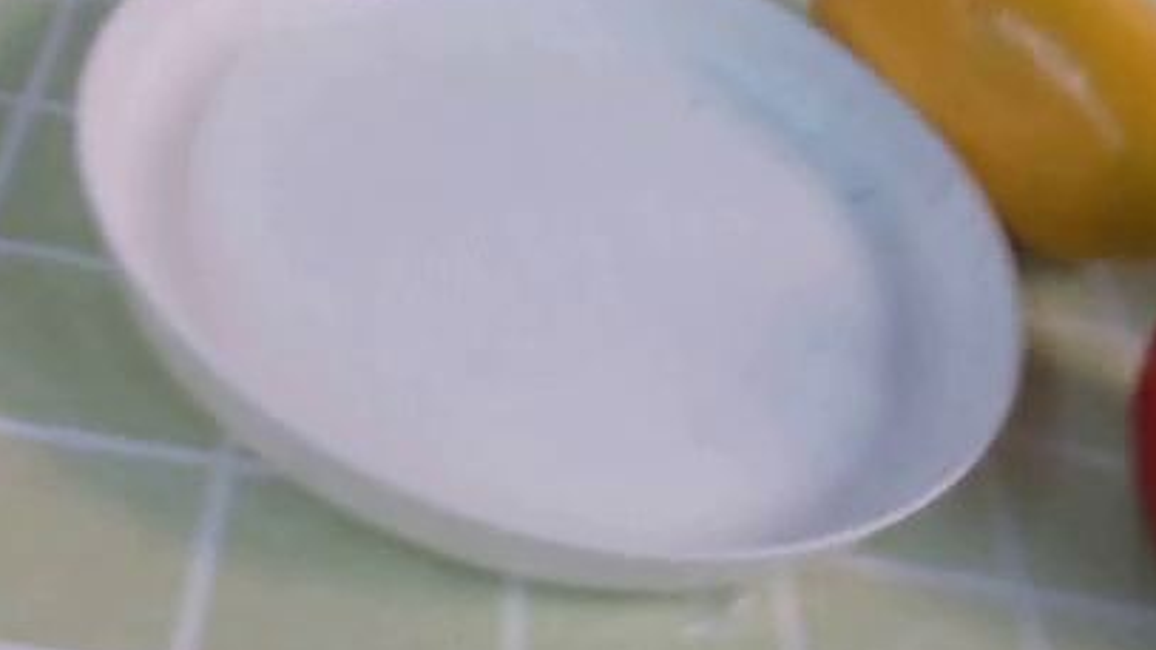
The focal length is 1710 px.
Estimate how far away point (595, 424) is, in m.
0.301
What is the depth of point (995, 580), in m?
0.309
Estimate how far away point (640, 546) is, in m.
0.282
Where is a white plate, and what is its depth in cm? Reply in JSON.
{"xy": [538, 231], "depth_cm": 33.7}
